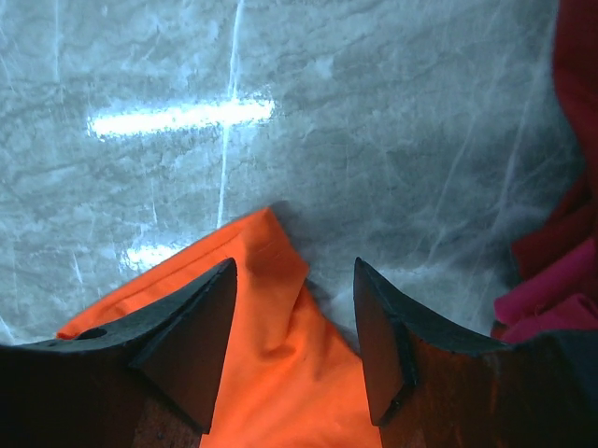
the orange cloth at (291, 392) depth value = 195 mm
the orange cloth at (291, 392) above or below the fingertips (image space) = Below
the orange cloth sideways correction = Left by 2 mm
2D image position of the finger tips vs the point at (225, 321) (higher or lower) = Higher
